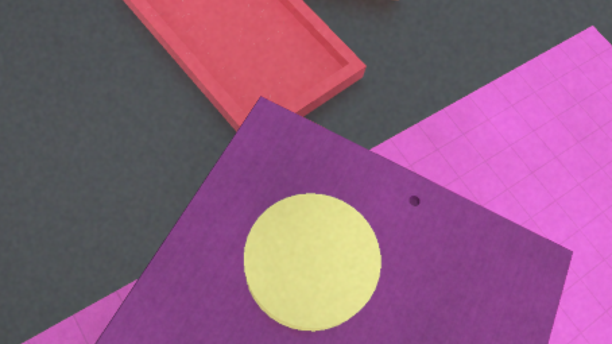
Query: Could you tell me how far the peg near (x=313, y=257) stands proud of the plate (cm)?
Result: 0.9
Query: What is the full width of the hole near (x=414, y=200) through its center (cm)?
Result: 0.4
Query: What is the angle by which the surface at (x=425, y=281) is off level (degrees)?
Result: 0
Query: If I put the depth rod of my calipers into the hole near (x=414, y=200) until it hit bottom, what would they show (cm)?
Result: 0.3
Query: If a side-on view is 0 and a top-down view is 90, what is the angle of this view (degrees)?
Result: 64
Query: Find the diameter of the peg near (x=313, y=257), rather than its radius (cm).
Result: 4.6
